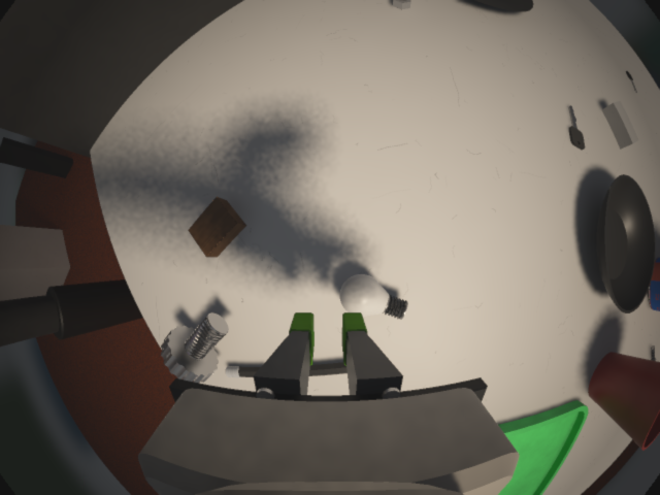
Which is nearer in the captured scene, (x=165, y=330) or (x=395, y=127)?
(x=395, y=127)

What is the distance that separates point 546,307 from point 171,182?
35.8 cm

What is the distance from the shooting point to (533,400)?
15.0cm

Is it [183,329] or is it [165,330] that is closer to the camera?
[183,329]

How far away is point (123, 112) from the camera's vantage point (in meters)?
0.215

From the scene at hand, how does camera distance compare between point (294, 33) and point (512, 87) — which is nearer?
point (512, 87)

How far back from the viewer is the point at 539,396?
0.149 meters

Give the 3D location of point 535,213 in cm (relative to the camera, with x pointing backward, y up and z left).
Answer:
(-15.7, 2.8, -17.2)

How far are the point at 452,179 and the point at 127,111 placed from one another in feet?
1.252

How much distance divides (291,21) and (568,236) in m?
0.350

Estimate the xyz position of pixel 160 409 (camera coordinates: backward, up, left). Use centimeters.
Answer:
(-116.5, -111.1, 116.1)

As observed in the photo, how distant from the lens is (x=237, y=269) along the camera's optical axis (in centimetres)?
18.6

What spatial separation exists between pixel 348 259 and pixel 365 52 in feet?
0.618

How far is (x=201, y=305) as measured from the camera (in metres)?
0.190

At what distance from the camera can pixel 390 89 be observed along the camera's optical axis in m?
0.174

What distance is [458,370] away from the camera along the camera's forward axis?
163 millimetres

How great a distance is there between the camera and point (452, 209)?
16.7 centimetres
